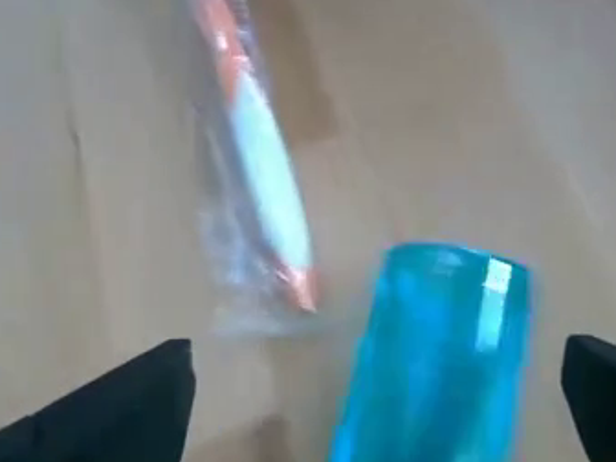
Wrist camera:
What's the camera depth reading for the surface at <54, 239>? 18.6 centimetres.
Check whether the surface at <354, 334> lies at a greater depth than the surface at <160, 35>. No.
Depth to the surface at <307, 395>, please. 14.7 centimetres.
